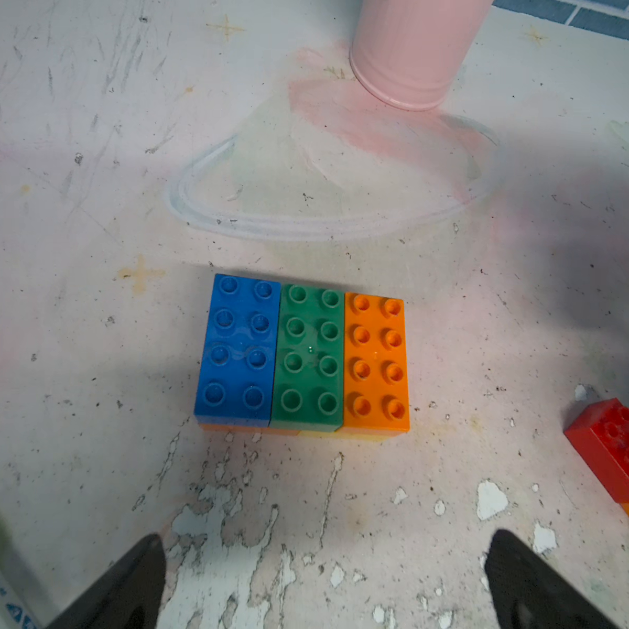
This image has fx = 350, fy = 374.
If the picture were gradually cropped from its left side, which of the orange brick at 378,409 or the blue brick at 241,328 would survive longer? Format: JSON Answer: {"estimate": "the orange brick"}
To widen the gap between the blue brick at 241,328 and the orange brick at 378,409 by nudging only the orange brick at 378,409, which side of the orange brick at 378,409 do you touch, left or right, in the camera's view? Format: JSON Answer: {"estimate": "left"}
